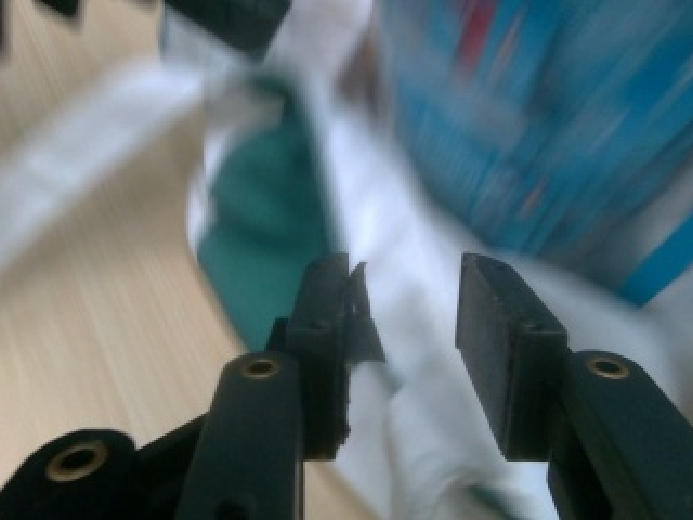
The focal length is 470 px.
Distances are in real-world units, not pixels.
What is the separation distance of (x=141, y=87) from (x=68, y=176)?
0.069 meters

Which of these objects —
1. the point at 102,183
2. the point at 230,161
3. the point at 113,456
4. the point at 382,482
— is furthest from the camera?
the point at 102,183

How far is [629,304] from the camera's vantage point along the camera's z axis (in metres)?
0.162

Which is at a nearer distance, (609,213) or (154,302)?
(609,213)

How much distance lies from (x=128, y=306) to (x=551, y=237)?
174mm

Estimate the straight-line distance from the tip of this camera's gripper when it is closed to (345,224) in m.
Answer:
0.079

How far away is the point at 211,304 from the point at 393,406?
0.090 m

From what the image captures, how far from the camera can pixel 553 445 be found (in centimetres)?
7.1

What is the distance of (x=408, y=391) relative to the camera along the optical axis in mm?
165

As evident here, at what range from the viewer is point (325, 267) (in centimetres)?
9.7

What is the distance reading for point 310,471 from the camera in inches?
6.57

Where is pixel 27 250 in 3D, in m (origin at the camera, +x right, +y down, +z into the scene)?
(-0.153, -0.005, 0.228)

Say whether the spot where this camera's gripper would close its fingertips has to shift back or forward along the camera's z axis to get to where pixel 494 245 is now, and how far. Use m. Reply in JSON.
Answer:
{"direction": "forward", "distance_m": 0.059}

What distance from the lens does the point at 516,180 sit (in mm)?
146

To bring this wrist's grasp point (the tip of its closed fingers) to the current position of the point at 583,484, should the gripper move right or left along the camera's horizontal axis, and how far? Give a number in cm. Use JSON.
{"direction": "right", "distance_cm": 2.0}

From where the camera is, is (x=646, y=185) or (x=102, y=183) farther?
(x=102, y=183)

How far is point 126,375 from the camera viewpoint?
192mm

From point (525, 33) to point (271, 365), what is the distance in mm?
101

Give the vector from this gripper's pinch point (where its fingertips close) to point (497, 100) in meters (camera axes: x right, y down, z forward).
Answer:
(0.031, -0.052, 0.021)

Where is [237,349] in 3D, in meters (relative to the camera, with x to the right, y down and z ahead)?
(-0.044, 0.037, 0.193)

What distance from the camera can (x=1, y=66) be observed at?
0.302m

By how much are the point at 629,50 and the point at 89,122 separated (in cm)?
26.7

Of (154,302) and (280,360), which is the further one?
(154,302)

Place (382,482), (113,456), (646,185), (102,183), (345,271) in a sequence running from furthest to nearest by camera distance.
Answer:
1. (102,183)
2. (382,482)
3. (646,185)
4. (345,271)
5. (113,456)

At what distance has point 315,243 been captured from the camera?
18.7 cm

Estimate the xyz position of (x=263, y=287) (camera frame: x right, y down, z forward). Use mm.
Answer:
(-32, 11, 185)

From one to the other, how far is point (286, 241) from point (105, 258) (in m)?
0.095
